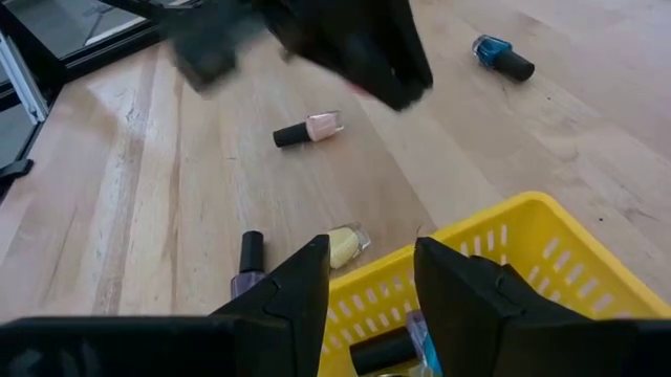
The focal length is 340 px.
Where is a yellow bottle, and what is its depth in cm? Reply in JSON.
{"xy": [346, 243], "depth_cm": 21.3}
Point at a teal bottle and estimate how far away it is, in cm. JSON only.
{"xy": [501, 58], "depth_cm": 28.3}
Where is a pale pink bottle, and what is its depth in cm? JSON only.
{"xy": [309, 130], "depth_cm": 29.1}
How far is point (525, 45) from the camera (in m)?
0.302
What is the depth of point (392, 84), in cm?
17.7
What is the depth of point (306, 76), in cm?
37.1
